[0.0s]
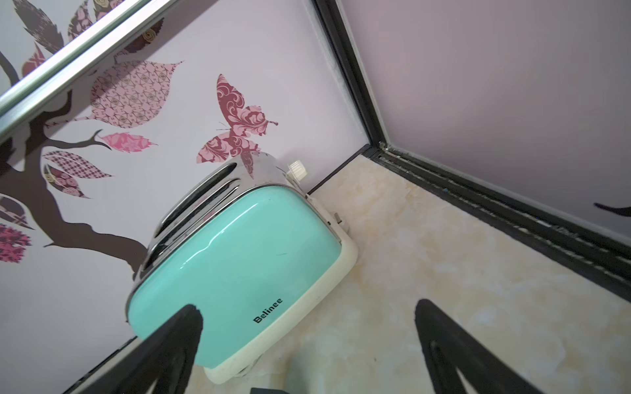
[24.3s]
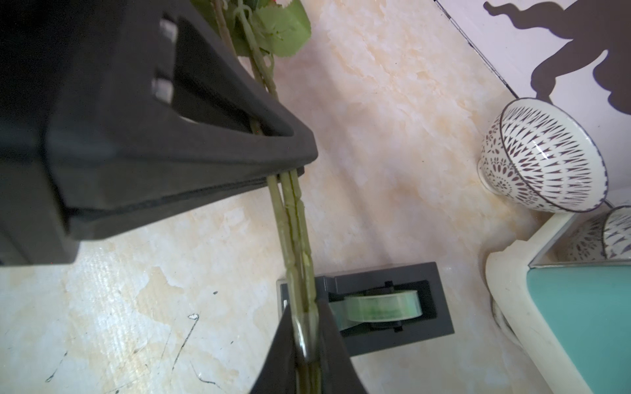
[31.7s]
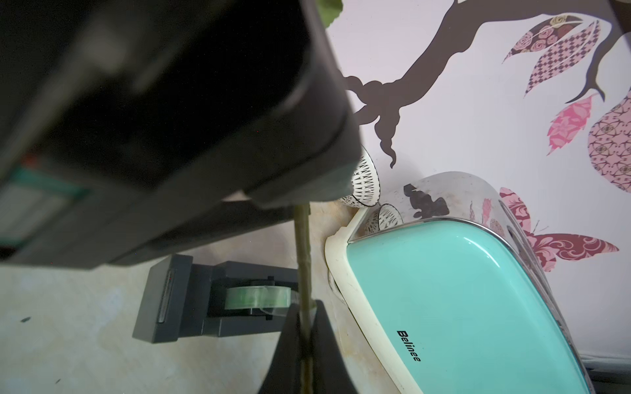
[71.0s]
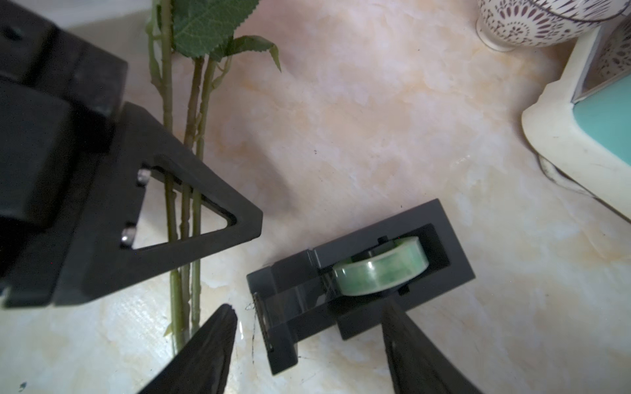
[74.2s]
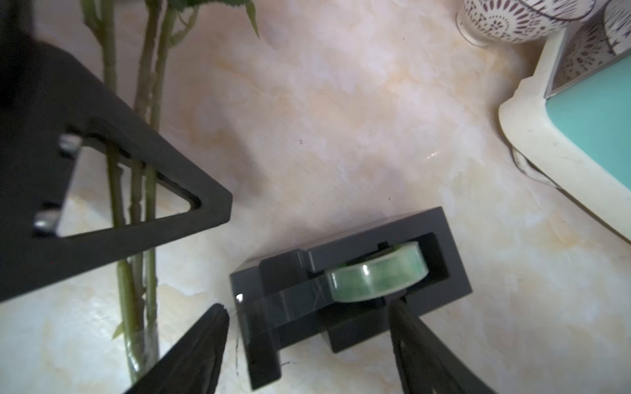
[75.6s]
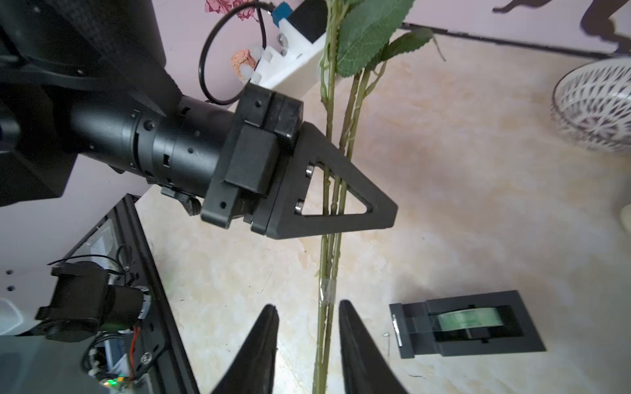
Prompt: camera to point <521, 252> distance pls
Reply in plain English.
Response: Depth: 25.2 centimetres.

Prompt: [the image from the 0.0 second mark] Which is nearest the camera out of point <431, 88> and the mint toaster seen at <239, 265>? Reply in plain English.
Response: Should be the mint toaster seen at <239, 265>.

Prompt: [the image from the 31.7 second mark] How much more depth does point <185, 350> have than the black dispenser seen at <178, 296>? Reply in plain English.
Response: Point <185, 350> is 3.9 centimetres farther back.

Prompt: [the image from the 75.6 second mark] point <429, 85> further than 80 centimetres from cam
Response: No

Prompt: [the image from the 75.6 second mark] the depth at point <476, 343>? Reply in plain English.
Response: Close to 19.1 centimetres.

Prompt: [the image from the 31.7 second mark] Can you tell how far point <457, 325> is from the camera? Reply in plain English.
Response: Somewhere near 22.9 centimetres.

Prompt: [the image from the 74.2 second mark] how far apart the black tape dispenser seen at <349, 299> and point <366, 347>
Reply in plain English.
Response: About 8.0 centimetres, straight-line.

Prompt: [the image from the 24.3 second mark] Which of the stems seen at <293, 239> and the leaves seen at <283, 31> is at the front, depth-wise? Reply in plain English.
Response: Pretty sure it's the stems.

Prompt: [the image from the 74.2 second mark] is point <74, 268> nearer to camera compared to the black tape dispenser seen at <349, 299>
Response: Yes

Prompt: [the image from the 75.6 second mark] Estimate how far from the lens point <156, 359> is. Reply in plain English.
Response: 34.4 centimetres, roughly.

